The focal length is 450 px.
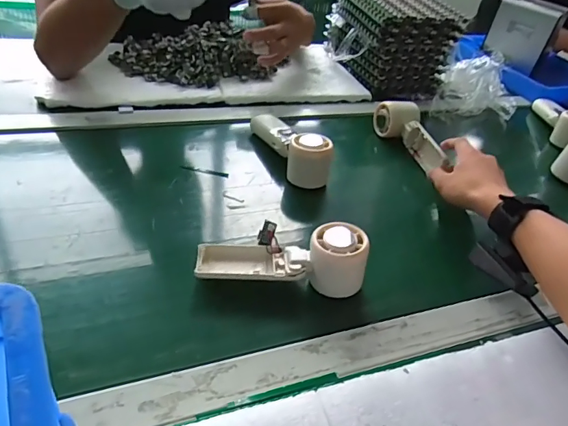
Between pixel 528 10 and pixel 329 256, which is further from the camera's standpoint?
pixel 528 10

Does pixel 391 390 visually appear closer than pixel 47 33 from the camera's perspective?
Yes

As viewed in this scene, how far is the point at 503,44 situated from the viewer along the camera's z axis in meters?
0.994

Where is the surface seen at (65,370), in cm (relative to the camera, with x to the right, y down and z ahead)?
(-17.0, 12.3, 35.4)

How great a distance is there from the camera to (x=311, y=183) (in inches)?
22.89

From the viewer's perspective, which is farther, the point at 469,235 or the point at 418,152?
the point at 418,152

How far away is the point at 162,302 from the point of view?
41.5cm

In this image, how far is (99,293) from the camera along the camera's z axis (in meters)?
0.417

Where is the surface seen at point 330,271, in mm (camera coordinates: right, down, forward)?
(44, 56, 426)

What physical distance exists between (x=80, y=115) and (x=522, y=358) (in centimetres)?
62.7

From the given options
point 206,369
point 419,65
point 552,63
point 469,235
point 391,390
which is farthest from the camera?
point 552,63

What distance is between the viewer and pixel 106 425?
1.049ft

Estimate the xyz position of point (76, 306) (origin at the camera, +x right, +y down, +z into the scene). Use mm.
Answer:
(-183, 83, 401)

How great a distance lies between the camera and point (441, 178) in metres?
0.542

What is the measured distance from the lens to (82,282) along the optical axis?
1.397ft

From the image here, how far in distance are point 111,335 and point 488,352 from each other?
1.045ft

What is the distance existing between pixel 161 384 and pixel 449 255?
380mm

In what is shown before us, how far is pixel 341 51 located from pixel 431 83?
19.3 centimetres

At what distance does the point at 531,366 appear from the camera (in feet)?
1.201

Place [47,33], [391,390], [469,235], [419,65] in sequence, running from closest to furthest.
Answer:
[391,390], [469,235], [47,33], [419,65]

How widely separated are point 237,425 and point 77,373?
0.467 feet

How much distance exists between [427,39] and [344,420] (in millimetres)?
729

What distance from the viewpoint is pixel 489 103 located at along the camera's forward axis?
875mm
